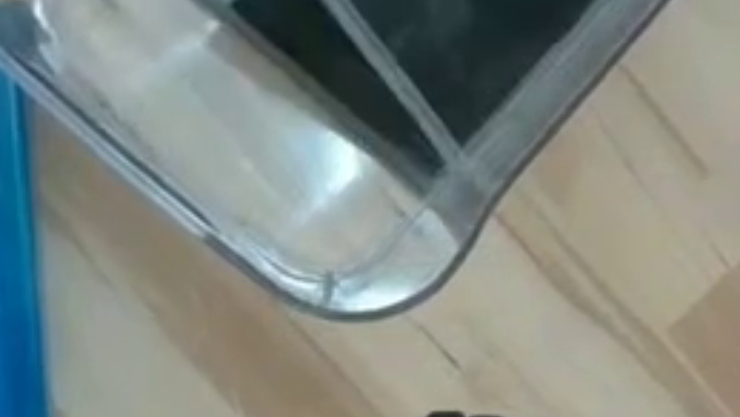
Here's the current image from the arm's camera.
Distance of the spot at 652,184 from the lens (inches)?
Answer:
13.2 in
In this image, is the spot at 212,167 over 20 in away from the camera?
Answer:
no
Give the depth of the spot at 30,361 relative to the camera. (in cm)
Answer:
28.8 cm
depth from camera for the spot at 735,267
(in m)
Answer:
0.334 m
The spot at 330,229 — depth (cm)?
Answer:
31.9 cm
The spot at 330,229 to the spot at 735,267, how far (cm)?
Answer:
14.8 cm
